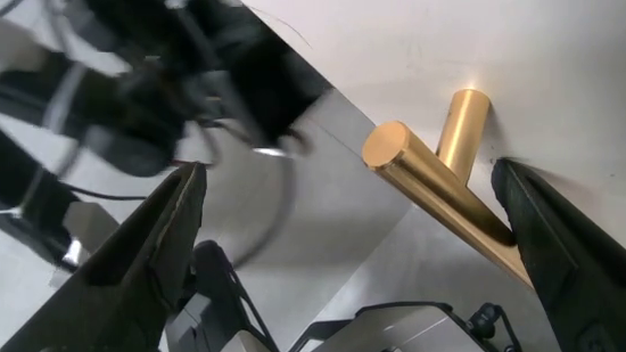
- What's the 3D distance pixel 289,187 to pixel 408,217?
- It's about 33.7 cm.
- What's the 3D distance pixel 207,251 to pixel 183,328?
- It's about 13.7 cm.
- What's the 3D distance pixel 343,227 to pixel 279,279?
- It's about 19.9 cm.
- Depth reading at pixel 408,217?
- About 91.4 cm from the camera.
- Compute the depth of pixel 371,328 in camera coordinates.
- Roughly 67.9 cm.
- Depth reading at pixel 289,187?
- Looks like 74.5 cm.
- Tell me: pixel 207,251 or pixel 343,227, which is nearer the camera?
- The nearer one is pixel 207,251.
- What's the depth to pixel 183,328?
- Pixel 183,328 sits about 61.2 cm away.
